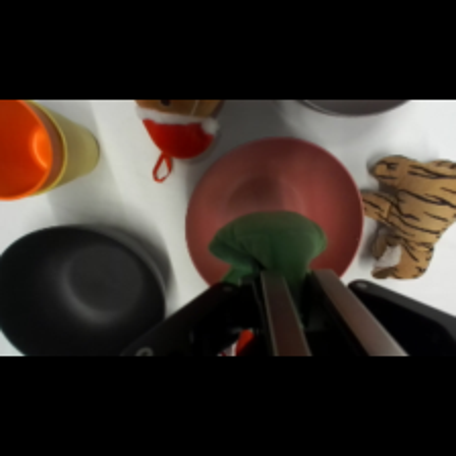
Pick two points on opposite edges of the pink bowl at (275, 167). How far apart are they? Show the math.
Actual size ≈ 16.7 cm
Edge pixels: (188, 214), (359, 201)
Size in pixels = √((359 − 188)² + (214 − 201)²) = 171 px
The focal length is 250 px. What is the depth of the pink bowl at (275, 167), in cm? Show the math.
Distance = focal length × actual size ÷ size in pixels = 250 × 16.7 ÷ 171 = 24.4 cm
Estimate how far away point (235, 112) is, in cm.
26.8
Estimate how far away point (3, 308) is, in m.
0.258
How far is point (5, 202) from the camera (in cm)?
28.6
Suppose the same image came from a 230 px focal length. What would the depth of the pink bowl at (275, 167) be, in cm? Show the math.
Distance = focal length × actual size ÷ size in pixels = 230 × 16.7 ÷ 171 = 22.5 cm
